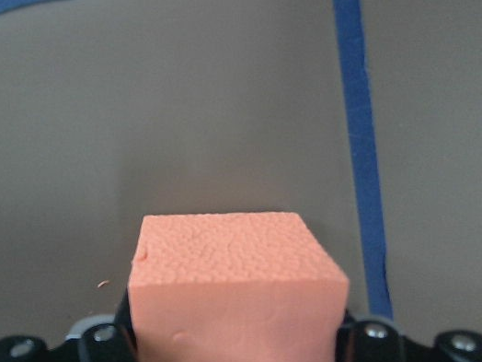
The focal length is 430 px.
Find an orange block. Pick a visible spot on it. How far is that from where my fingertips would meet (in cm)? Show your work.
Where the fingertips would meet: pixel (226, 293), depth ≈ 15.9 cm
Orange block: pixel (237, 296), depth ≈ 11.1 cm
Ahead = object depth − fingertip depth = 11.1 − 15.9 = -4.8 cm
Right of the fingertips ≈ -0.1 cm
Down from the fingertips ≈ -1.1 cm
Total distance = √(ahead² + right² + down²) = √((-4.8)² + (-0.1)² + (-1.1)²) = 4.9 cm
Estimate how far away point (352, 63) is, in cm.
15.7
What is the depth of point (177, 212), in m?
0.168
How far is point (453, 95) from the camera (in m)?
0.161
